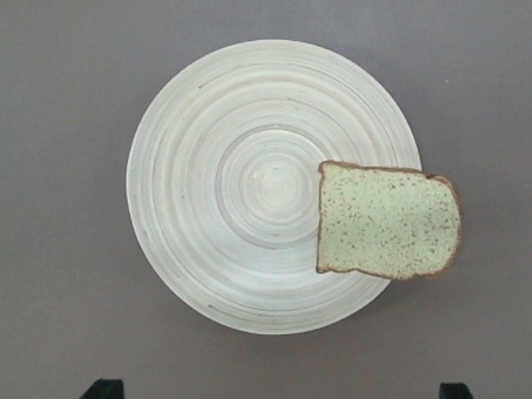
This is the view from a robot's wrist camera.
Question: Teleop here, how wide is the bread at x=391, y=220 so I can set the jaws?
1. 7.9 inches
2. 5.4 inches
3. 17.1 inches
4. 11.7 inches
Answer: 2

